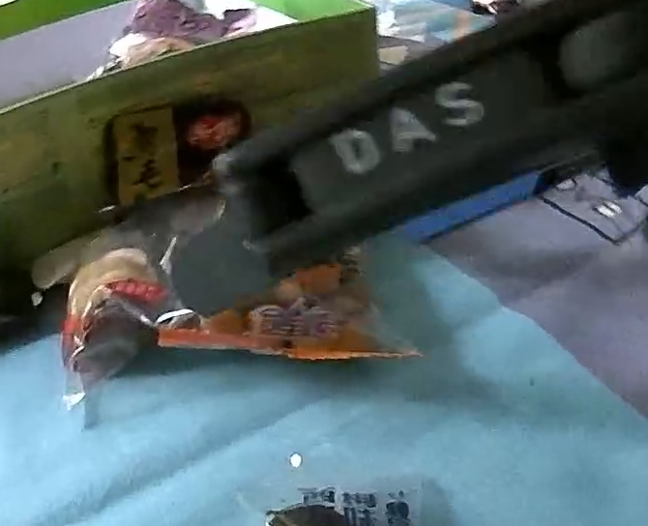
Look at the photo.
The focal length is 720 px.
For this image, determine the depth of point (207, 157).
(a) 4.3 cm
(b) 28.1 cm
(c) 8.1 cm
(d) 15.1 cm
(b)
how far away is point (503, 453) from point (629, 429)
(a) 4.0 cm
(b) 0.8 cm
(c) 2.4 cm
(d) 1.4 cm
(a)
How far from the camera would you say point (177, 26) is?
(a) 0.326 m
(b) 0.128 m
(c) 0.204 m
(a)
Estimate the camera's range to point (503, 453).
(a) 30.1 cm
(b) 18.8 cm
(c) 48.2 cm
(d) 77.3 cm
(b)
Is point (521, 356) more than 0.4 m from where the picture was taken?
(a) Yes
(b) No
(b)
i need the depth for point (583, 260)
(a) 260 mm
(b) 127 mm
(a)
